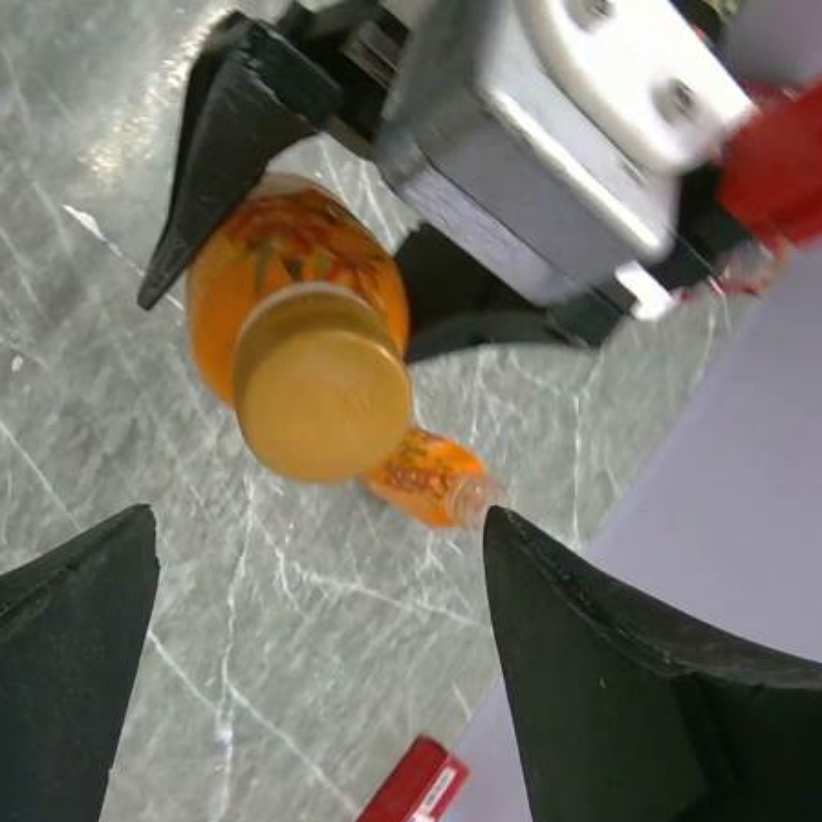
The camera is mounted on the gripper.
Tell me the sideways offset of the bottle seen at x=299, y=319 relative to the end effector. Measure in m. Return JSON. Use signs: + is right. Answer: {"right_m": -0.005}
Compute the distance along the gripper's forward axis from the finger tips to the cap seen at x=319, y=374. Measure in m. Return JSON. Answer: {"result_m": 0.027}
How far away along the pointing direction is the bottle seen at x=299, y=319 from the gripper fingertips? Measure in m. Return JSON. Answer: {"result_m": 0.039}
